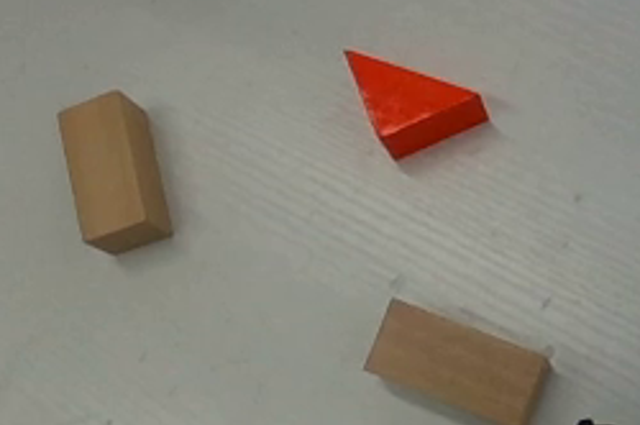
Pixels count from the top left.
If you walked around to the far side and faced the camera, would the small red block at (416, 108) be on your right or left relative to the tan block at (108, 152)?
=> Left
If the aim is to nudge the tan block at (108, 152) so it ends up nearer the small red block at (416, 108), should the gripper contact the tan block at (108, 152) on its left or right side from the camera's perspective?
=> Left
